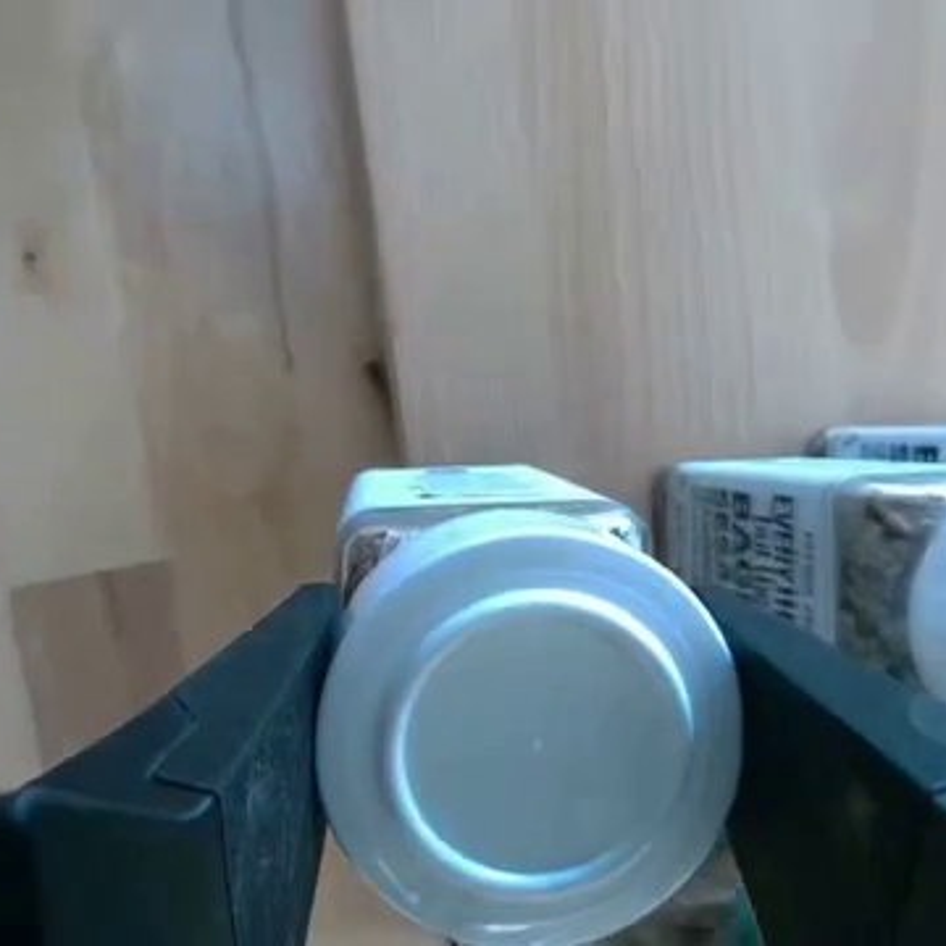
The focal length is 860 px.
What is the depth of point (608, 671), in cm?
8.3
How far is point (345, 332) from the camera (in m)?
0.250
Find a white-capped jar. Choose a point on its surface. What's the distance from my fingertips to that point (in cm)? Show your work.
Where the fingertips would meet: pixel (519, 623), depth ~ 10.9 cm
White-capped jar: pixel (529, 731), depth ~ 8.3 cm
Forward = object depth - fingertip depth = 8.3 - 10.9 = -2.6 cm
Right of the fingertips ~ -0.1 cm
Down from the fingertips ~ 0.6 cm
Distance = sqrt(forward**2 + right**2 + down**2) = sqrt((-2.6)**2 + (-0.1)**2 + 0.6**2) = 2.7 cm
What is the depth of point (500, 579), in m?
0.084
